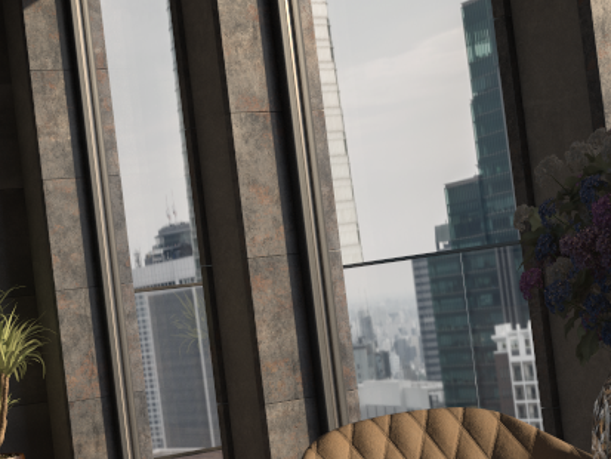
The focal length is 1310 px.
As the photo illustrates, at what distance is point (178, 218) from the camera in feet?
20.9

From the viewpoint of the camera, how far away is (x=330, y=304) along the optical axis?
5420 millimetres

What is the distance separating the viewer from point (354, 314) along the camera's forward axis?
209 inches

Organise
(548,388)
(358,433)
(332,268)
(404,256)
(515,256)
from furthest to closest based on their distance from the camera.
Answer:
(332,268) → (404,256) → (515,256) → (548,388) → (358,433)

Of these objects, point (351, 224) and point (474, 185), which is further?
point (351, 224)

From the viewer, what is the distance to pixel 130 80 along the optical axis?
21.9 ft

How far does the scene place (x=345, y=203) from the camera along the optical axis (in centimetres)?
530

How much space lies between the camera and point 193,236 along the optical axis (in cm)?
628

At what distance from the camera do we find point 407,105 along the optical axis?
4.95m

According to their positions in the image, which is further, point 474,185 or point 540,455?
point 474,185

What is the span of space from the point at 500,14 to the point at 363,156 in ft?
3.89

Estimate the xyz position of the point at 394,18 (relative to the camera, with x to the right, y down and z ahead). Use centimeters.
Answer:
(32, -78, 498)

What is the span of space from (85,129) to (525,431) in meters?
5.29

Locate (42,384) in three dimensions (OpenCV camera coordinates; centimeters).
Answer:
(-146, 86, 716)

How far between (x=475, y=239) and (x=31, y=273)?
10.8 ft

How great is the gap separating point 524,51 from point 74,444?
12.3 feet

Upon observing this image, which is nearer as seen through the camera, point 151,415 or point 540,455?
point 540,455

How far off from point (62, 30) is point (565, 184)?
6.24 meters

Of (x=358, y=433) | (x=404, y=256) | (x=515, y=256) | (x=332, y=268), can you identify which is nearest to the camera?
(x=358, y=433)

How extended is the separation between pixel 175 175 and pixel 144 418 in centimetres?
135

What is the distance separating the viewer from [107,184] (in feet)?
22.9

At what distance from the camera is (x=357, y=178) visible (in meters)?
5.22

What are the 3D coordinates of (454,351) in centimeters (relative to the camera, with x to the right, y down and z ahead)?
(54, 45, 483)
